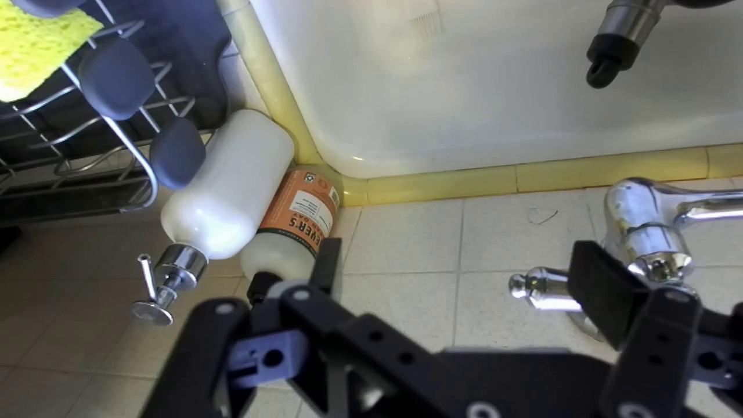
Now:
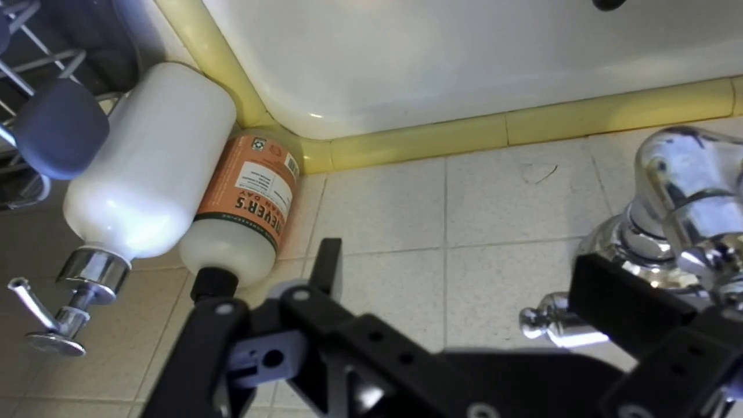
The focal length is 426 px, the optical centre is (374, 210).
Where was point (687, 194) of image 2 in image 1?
[636, 225]
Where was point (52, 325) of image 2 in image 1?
[154, 296]
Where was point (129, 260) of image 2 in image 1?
[207, 257]
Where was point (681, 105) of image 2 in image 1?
[664, 167]
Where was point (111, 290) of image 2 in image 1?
[194, 277]
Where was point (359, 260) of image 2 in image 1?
[385, 278]
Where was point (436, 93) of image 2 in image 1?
[458, 145]
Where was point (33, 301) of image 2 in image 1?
[149, 273]
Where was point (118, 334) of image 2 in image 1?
[177, 327]
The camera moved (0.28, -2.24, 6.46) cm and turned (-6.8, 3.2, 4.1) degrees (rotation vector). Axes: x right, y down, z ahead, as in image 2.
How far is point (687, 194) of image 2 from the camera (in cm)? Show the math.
In image 1: (636, 225)
Lens distortion: small
With the camera's turn undone = (636, 225) rotated by (6.8, -3.2, -4.1) degrees = (604, 157)
Shift in x = 604 − 687 = -83 px
Pixels from centre = 604 − 374 = 230 px
Depth = (focal length × move right − pixels from centre × move ahead) / shift = (426 × 0.28 − 230 × 6.46) / (-83) = (119.28 − 1485.8) / (-83) = -1366.52 / (-83) = 16.5 cm
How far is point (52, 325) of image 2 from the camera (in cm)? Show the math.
In image 1: (154, 296)
Lens distortion: small
With the camera's turn undone = (154, 296) rotated by (6.8, -3.2, -4.1) degrees = (133, 263)
Shift in x = 133 − 52 = 81 px
Pixels from centre = 133 − 374 = -241 px
Depth = (focal length × move right − pixels from centre × move ahead) / shift = (426 × 0.28 − (-241) × 6.46) / 81 = (119.28 − (-1556.86)) / 81 = 1676.14 / 81 = 20.7 cm
